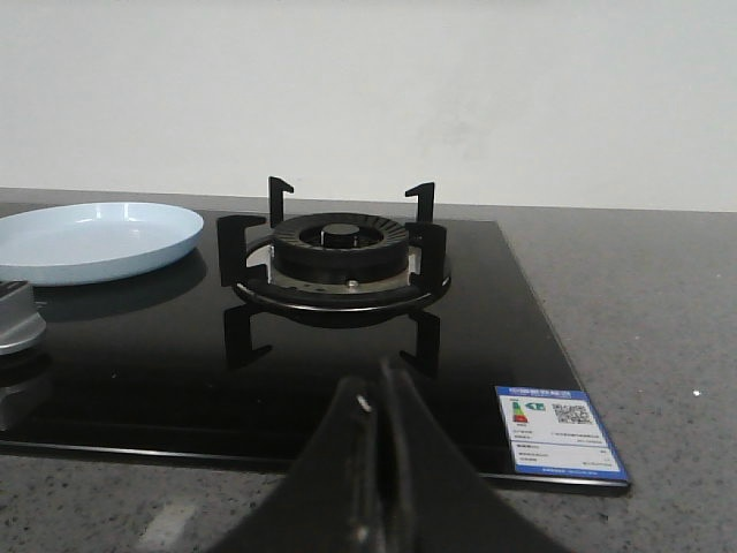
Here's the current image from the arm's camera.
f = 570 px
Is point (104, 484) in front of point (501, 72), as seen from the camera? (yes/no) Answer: Yes
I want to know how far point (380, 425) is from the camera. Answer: Point (380, 425) lies at roughly 95 millimetres from the camera.
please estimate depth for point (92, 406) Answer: Along the camera's viewing axis, point (92, 406) is 281 millimetres out.
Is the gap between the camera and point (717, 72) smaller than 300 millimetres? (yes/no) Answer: No
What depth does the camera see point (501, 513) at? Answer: From where the picture was taken, point (501, 513) is about 68 millimetres away.
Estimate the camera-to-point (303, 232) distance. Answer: The distance from the camera to point (303, 232) is 466 millimetres.
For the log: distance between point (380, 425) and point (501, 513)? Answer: In the real scene, point (380, 425) and point (501, 513) are separated by 30 millimetres, point to point.
